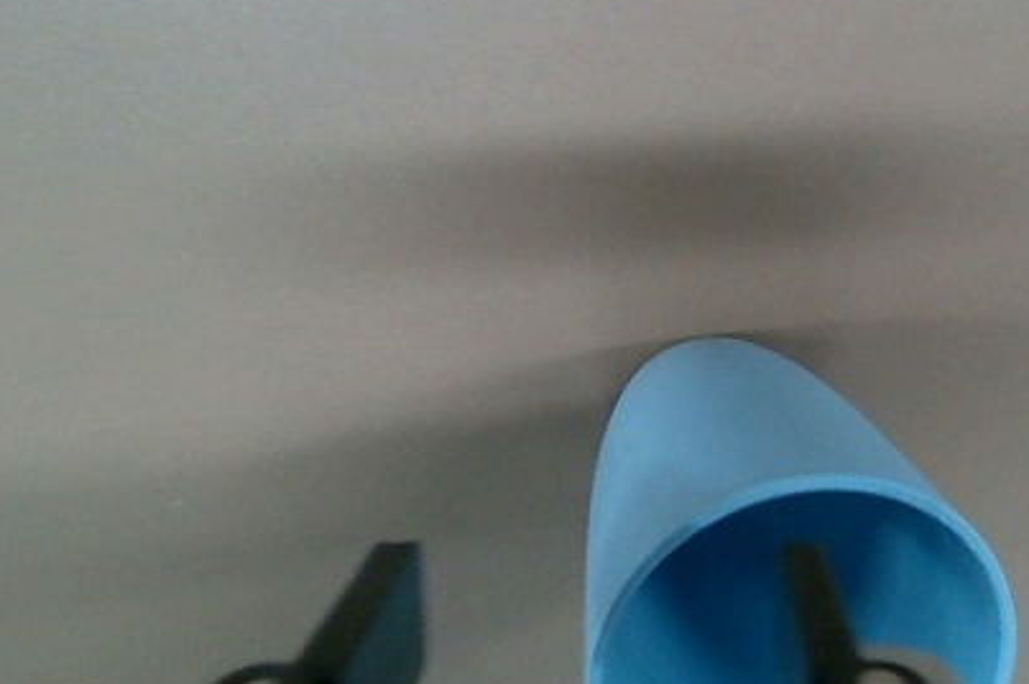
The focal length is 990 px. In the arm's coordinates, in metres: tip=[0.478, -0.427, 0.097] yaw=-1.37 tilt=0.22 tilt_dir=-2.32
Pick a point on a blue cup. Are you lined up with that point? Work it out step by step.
Blue cup: at (734, 460)
Spot straight below the gripper: (595, 575)
Offset right in the picture ≈ 0.027 m
Offset up in the picture ≈ 0.012 m
Picture right, in the arm's axes = (cos(yaw), sin(yaw)) = (cos(-1.37), sin(-1.37)) = (0.199, -0.980)
Picture up, in the arm's axes = (-sin(yaw), cos(yaw)) = (0.980, 0.199)
Move = offset right × picture right + offset up × picture up = 0.027 × (0.199, -0.980) + 0.012 × (0.980, 0.199) = (0.017, -0.024) m
Goal = tip + move = (0.478, -0.427) + (0.017, -0.024) = (0.495, -0.451) m
Length of the move = √(0.017² + (-0.024)²) = 0.029 m
Lined up (within 0.02 m)? 0.029 ≥ 0.02, so no
